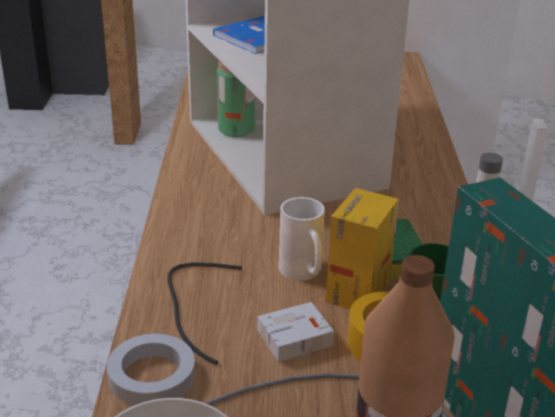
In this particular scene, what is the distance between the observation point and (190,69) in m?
1.67

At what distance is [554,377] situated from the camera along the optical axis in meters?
0.83

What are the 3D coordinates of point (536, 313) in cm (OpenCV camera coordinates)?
(26.3, 10.7, 84.0)

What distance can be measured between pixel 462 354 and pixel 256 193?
0.59 meters

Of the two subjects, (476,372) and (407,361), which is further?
(476,372)

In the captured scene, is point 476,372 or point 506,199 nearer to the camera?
point 506,199

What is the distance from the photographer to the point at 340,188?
1.47 metres

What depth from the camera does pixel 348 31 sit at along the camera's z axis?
51.82 inches

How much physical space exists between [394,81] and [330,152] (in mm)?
161

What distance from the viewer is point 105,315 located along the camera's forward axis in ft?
8.53

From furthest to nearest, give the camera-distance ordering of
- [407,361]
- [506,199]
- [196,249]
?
1. [196,249]
2. [506,199]
3. [407,361]

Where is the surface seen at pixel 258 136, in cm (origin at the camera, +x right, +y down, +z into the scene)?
(-3.8, -14.6, 166.9)

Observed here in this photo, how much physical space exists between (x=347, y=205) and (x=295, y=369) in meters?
0.24

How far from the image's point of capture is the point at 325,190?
1458 millimetres

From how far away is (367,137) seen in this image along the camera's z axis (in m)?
1.44

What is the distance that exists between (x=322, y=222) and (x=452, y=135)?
1.11 metres

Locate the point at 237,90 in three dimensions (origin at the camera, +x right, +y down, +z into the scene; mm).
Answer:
(-78, -228, 1602)

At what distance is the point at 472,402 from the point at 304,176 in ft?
1.82

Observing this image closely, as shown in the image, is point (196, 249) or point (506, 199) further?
point (196, 249)

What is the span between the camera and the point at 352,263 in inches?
46.00

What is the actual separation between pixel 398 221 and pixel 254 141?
413 mm

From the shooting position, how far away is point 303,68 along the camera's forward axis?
131.6 cm

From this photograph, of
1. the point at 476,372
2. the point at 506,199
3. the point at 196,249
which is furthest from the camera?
the point at 196,249
